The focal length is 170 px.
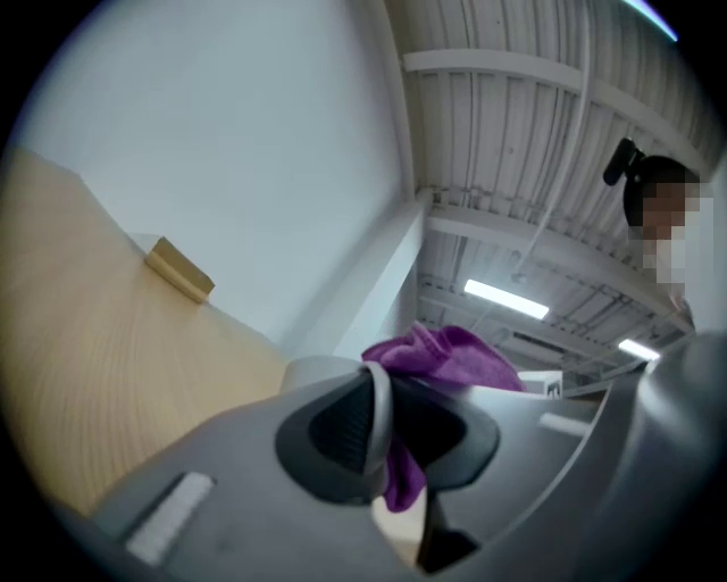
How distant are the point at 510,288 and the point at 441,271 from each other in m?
1.22

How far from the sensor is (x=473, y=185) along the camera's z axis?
154.9 centimetres

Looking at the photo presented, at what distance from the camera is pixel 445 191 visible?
177.5cm

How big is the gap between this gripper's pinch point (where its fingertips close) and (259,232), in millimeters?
769

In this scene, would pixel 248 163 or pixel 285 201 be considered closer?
pixel 248 163

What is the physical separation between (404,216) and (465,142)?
982 millimetres

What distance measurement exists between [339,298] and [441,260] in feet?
7.11

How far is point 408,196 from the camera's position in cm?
167.1

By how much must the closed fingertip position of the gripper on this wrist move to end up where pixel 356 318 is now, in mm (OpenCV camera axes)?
(-114, 143, 991)

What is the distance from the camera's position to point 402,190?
5.372 feet

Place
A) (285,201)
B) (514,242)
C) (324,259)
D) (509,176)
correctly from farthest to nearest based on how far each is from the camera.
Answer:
(514,242)
(509,176)
(324,259)
(285,201)

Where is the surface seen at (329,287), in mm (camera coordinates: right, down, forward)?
(-291, -13, 1152)

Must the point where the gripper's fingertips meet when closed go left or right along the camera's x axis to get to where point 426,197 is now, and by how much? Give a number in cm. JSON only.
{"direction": "right", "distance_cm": 59.0}

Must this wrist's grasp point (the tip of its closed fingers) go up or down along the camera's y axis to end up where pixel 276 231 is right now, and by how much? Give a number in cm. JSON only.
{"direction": "up", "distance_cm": 31.6}

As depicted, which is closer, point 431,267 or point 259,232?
point 259,232

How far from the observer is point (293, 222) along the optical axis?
0.76m

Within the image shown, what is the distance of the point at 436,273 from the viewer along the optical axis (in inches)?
120.70

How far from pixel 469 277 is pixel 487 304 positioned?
0.79m

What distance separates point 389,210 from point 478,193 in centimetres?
107.3

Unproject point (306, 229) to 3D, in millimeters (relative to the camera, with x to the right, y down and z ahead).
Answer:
(-348, -315, 836)

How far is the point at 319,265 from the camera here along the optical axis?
1007 millimetres

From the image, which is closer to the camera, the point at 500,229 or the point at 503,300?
the point at 500,229

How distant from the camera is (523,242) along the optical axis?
4.709 feet

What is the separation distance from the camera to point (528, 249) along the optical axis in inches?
53.80

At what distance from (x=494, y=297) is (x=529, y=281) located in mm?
862

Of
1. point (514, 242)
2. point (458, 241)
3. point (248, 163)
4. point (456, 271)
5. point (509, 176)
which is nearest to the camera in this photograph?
point (248, 163)

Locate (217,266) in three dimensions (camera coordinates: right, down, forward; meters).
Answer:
(-0.587, -0.085, 0.515)
